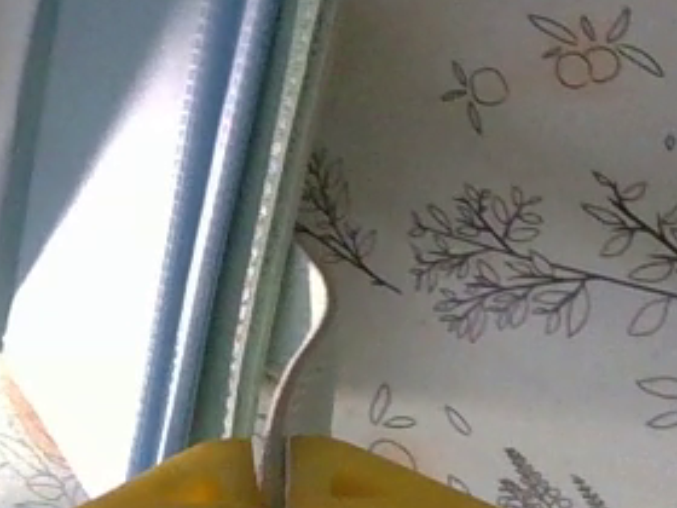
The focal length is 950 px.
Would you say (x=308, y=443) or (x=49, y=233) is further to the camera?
(x=49, y=233)

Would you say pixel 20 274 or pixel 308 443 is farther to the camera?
pixel 20 274

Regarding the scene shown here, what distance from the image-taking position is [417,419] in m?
0.159

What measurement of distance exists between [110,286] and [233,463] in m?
0.071

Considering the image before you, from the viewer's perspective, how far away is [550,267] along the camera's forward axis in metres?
0.143

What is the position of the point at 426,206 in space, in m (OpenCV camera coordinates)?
(0.014, -0.008, 0.150)

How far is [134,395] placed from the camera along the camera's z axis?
5.77 inches

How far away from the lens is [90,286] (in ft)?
0.515

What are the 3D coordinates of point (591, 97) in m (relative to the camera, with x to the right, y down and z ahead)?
(0.035, -0.022, 0.135)

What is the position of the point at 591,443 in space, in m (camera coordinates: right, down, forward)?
(0.036, 0.027, 0.145)

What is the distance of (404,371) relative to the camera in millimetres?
158

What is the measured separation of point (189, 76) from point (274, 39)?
1.5 cm

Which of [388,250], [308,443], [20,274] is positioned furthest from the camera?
[20,274]

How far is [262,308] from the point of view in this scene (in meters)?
0.134

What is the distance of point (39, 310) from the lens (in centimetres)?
17.4

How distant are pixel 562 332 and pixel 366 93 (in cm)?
4.7

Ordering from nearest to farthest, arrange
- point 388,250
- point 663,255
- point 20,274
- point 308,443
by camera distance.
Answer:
point 308,443
point 663,255
point 388,250
point 20,274

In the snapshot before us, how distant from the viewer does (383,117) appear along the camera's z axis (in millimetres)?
151

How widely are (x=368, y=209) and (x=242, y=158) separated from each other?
0.034 meters

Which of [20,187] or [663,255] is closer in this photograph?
[663,255]

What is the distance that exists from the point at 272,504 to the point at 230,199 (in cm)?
5.8

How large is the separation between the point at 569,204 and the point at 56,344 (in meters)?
0.092

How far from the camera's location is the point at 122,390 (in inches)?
5.89
